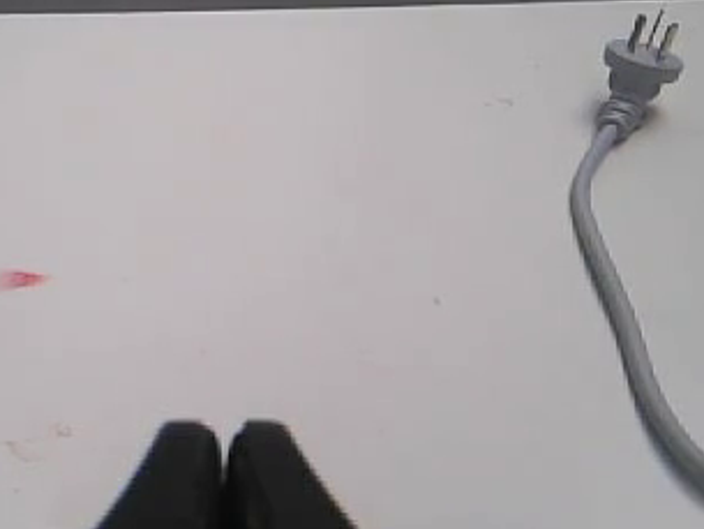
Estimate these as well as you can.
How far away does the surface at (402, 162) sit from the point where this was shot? It's roughly 52.4 cm from the lens.
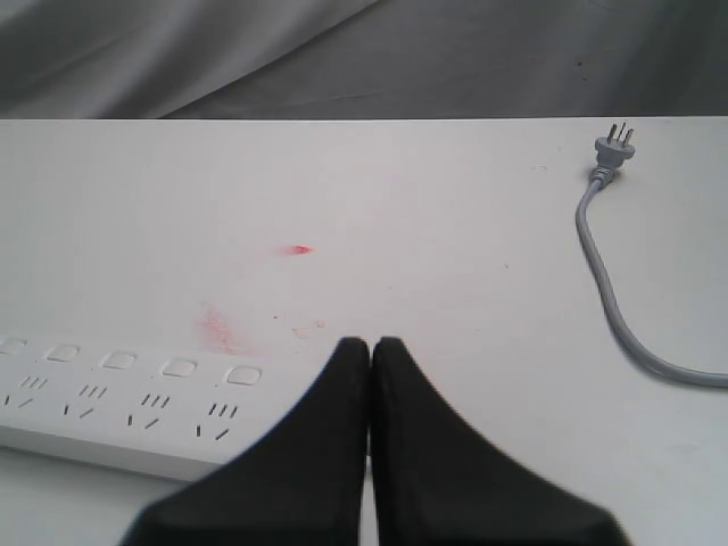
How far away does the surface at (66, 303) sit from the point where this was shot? It's roughly 44.2 cm from the lens.
